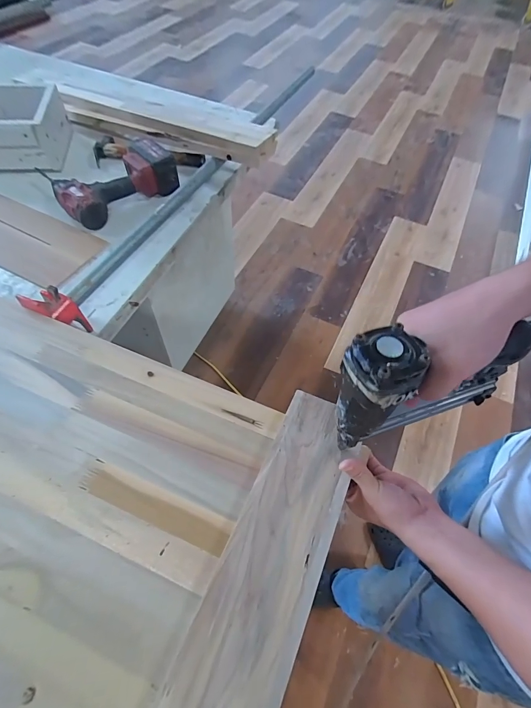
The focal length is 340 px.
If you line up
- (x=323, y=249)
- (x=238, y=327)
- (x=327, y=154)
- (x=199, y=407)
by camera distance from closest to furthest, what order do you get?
(x=199, y=407)
(x=238, y=327)
(x=323, y=249)
(x=327, y=154)

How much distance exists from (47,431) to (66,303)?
0.747 feet

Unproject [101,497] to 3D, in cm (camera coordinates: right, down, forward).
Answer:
(-18.4, 16.5, 36.2)

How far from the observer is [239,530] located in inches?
13.03

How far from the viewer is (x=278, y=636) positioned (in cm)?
27.8

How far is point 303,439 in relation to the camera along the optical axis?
395 millimetres

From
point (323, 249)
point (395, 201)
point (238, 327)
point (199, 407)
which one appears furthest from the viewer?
point (395, 201)

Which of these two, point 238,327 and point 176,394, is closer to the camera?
point 176,394

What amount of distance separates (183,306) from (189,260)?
0.561ft

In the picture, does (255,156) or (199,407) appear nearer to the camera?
(199,407)

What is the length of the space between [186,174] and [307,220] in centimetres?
133.0

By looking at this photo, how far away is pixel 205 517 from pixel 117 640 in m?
0.132

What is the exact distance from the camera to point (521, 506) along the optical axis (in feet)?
1.060

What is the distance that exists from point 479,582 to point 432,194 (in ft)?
8.062

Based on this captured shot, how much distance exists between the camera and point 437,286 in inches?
70.58

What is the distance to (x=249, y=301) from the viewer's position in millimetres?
1625

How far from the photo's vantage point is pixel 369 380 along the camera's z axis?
9.92 inches

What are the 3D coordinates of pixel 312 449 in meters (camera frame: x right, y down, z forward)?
(0.056, 0.117, 0.389)

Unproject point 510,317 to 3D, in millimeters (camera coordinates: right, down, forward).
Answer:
(190, -26, 264)

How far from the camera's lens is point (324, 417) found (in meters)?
0.414

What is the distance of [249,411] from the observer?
1.430ft

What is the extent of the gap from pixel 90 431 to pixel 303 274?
149.0 centimetres

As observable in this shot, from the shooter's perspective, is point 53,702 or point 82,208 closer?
point 53,702
